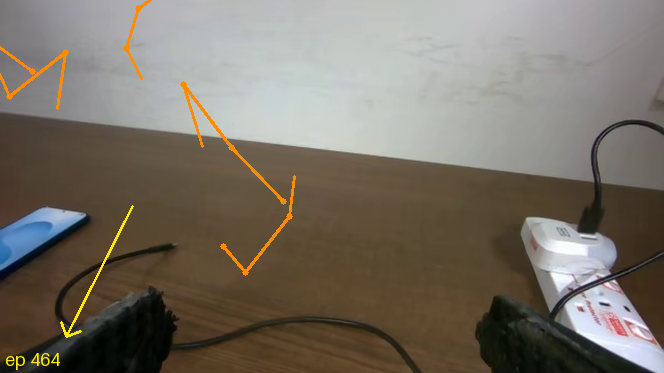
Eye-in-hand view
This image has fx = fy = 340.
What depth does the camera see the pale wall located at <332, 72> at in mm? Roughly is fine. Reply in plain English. It's 582 mm away.
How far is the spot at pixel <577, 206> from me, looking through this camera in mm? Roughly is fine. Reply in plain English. I'd estimate 492 mm.
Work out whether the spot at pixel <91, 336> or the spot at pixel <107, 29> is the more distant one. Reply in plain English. The more distant is the spot at pixel <107, 29>.
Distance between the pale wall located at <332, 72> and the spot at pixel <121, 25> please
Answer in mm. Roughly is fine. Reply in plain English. Just about 418 mm.
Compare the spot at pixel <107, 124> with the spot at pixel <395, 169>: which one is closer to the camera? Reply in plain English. The spot at pixel <395, 169> is nearer.
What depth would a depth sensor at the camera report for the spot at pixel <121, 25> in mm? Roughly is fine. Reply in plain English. Maybe 634 mm.
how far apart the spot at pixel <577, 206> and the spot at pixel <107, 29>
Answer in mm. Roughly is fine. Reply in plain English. About 876 mm apart.
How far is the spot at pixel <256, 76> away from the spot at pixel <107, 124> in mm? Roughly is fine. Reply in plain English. I'd say 390 mm.
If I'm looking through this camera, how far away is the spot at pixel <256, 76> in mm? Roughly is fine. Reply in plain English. Maybe 618 mm.
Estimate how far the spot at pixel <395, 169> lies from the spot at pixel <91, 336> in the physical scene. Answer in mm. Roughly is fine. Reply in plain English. The distance is about 547 mm.
